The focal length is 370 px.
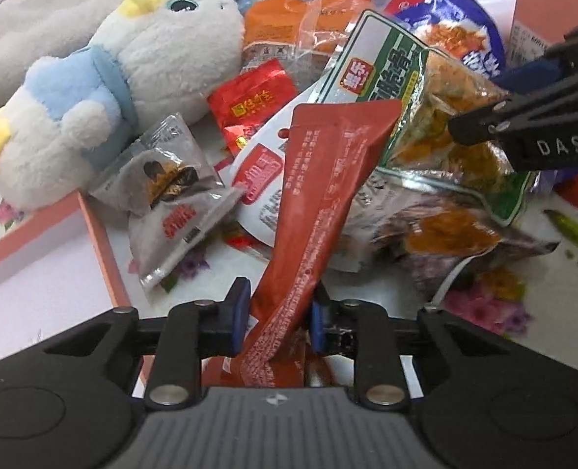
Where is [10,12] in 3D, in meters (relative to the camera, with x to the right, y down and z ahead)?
(-0.356, -0.273, 0.298)

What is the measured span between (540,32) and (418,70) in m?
0.144

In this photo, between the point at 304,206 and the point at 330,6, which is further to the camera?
the point at 330,6

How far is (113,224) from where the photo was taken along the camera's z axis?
0.212 metres

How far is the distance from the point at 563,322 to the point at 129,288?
0.765 ft

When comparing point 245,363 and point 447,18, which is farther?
point 447,18

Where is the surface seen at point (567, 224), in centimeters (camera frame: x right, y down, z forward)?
(16.9, -0.1, 17.6)

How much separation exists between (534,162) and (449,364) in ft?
0.296

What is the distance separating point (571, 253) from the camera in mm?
166

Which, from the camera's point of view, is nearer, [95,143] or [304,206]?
[304,206]

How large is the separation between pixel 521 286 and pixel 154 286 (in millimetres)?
194

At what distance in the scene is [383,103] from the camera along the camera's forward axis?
5.20 inches

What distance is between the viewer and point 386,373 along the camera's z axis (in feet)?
0.229

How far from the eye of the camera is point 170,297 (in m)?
0.183

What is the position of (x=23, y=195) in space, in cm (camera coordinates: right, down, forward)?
(-15.2, -1.9, 16.9)

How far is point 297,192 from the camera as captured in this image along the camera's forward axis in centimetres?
13.6

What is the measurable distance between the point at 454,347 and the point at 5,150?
22.4 cm

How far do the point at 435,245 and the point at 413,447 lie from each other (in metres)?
0.124

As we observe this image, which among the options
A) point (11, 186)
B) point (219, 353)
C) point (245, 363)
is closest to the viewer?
point (219, 353)

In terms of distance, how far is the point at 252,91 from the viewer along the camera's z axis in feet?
0.670

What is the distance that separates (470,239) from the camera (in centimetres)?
15.8

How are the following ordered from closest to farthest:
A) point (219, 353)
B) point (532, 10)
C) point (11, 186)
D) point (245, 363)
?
point (219, 353) → point (245, 363) → point (11, 186) → point (532, 10)

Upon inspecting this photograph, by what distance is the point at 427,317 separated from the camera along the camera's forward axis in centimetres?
9.4
